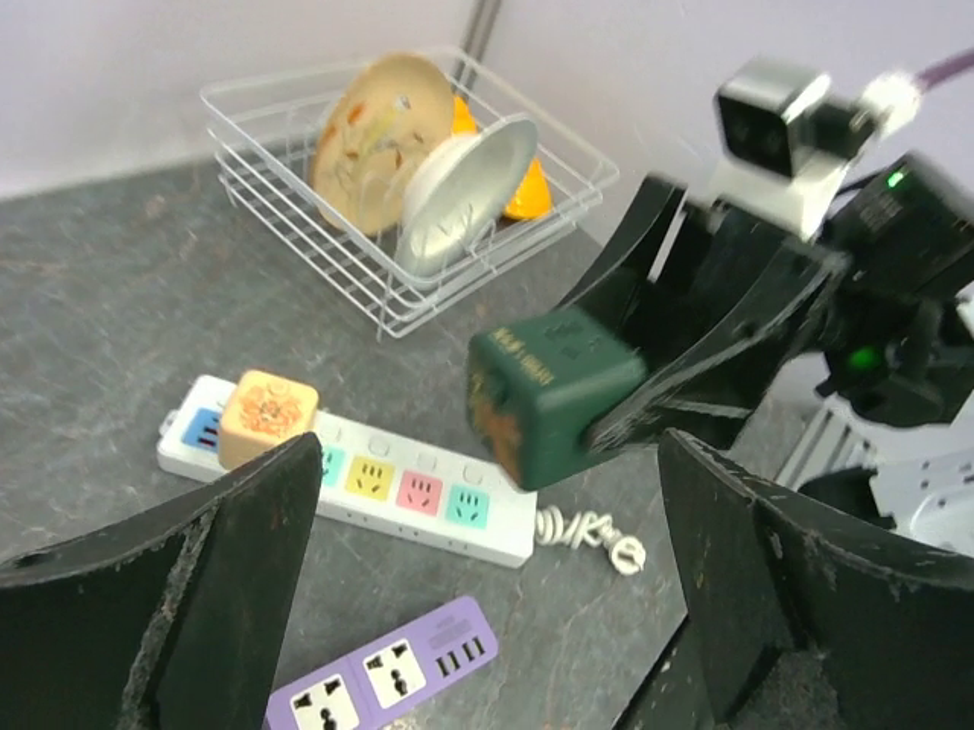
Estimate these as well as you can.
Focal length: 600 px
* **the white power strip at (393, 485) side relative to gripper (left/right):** Left.
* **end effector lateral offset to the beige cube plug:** 15.6 centimetres to the left.
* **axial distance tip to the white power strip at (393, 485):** 15.3 centimetres.
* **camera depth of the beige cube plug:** 42.0 centimetres.
